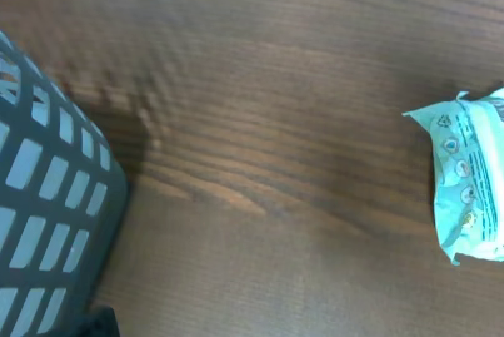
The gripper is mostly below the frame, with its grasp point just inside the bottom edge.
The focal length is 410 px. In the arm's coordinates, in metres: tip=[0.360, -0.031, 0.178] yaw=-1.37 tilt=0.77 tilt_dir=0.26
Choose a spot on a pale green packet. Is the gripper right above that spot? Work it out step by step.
Pale green packet: at (492, 226)
Spot straight below the gripper: (328, 323)
Offset right in the picture ≈ 0.101 m
Offset up in the picture ≈ 0.057 m
Picture right, in the arm's axes = (cos(yaw), sin(yaw)) = (cos(-1.37), sin(-1.37)) = (0.199, -0.980)
Picture up, in the arm's axes = (-sin(yaw), cos(yaw)) = (0.980, 0.199)
Move = offset right × picture right + offset up × picture up = 0.101 × (0.199, -0.980) + 0.057 × (0.980, 0.199) = (0.076, -0.088) m
Goal = tip + move = (0.360, -0.031) + (0.076, -0.088) = (0.436, -0.119) m
Length of the move = √(0.076² + (-0.088)²) = 0.116 m
Lined up (within 0.02 m)? 0.116 ≥ 0.02, so no
